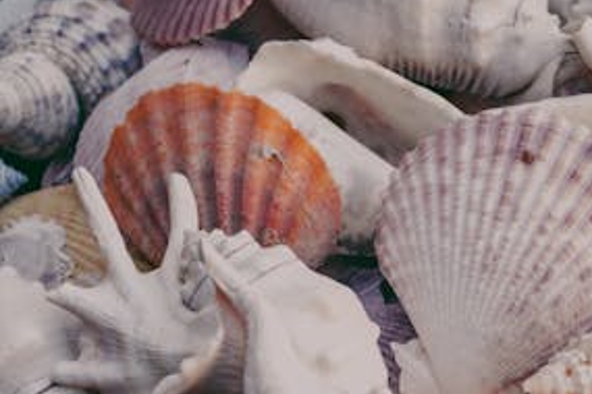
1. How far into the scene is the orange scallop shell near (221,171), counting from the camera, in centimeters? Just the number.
55.4
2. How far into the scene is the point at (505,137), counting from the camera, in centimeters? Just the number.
54.7
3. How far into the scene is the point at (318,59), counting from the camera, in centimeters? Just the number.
57.3
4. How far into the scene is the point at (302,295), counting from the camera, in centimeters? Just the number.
51.3
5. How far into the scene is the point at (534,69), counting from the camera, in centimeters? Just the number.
58.3
